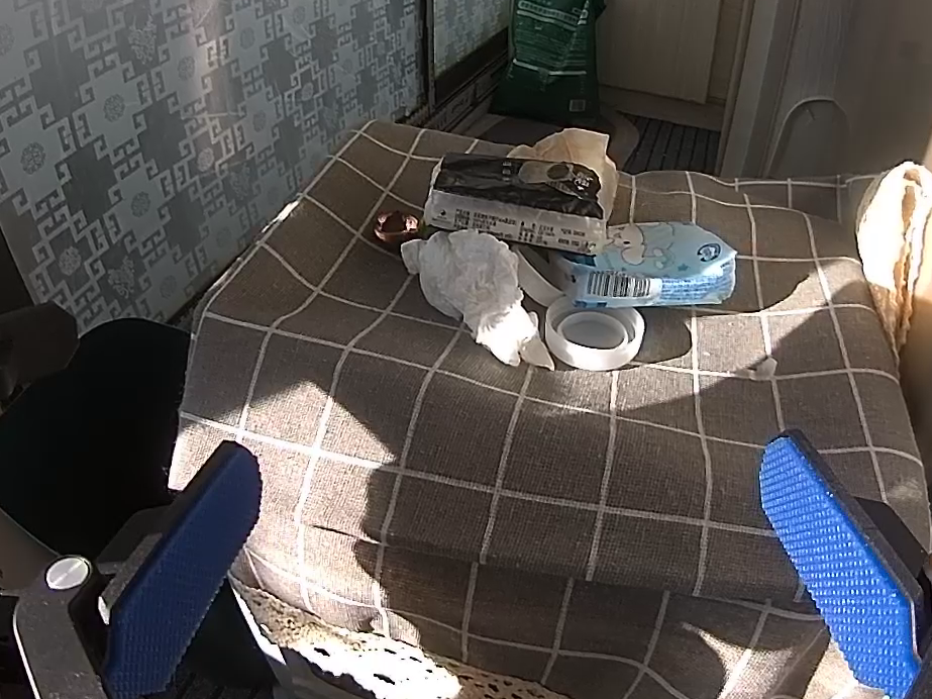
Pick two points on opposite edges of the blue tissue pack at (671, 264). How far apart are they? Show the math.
Real size: about 7.5 cm
Edges: (556, 264), (734, 264)
Apparent size = 734 - 556 = 178 px
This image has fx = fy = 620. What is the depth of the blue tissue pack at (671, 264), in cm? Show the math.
Depth = focal length * real size / apparent size = 620 * 7.5 / 178 = 26.1 cm
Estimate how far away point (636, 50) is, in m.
1.459
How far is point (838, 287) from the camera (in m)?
0.262
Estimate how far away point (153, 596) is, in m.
0.065
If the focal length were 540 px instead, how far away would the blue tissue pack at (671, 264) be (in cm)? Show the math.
Depth = focal length * real size / apparent size = 540 * 7.5 / 178 = 22.8 cm
